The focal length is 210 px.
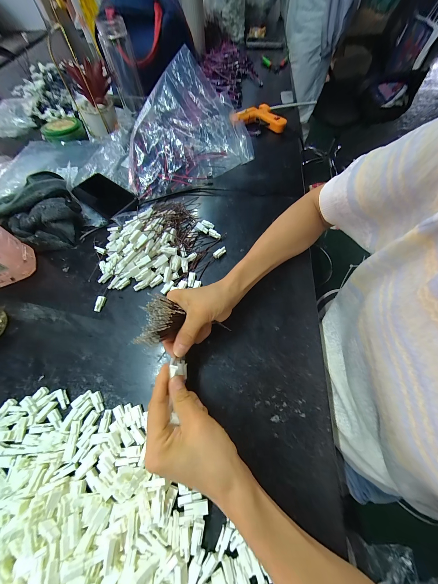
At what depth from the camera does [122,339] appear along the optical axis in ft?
1.016

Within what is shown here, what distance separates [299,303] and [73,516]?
0.365 meters

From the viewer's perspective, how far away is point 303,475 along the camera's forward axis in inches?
9.15

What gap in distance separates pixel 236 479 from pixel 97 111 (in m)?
0.776

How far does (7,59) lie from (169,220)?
2.408 metres

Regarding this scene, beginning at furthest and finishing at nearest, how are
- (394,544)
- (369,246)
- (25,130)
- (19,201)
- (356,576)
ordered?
1. (394,544)
2. (25,130)
3. (19,201)
4. (369,246)
5. (356,576)

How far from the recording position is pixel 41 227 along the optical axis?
387 mm

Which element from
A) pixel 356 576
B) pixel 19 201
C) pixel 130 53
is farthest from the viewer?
pixel 130 53

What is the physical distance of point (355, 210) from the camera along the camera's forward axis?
264 millimetres

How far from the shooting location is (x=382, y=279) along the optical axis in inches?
10.07

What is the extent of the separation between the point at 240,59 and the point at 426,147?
2.945ft

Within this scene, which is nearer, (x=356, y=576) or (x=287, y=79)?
(x=356, y=576)

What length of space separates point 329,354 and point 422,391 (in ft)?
0.542

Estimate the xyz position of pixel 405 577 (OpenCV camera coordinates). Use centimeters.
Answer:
(60.2, 92.2, 66.8)

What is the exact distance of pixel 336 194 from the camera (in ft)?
0.921

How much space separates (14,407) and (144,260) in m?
0.259

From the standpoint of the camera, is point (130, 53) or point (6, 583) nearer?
point (6, 583)

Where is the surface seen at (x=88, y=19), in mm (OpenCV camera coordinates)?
(-545, -1134, 859)

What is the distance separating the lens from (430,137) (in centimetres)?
18.5

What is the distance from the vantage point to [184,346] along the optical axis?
0.800ft

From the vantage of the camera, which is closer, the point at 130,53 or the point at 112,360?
the point at 112,360

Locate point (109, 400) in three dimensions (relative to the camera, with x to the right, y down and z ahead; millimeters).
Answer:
(-146, 144, 274)

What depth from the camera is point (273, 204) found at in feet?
1.388
